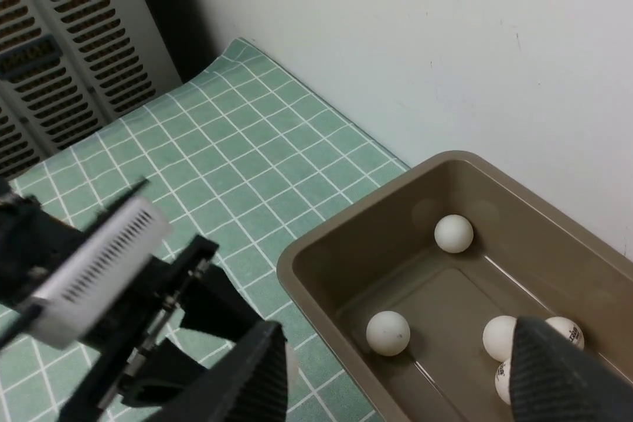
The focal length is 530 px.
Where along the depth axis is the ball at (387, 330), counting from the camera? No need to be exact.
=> 474 mm.
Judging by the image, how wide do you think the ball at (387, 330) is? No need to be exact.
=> 40 mm.
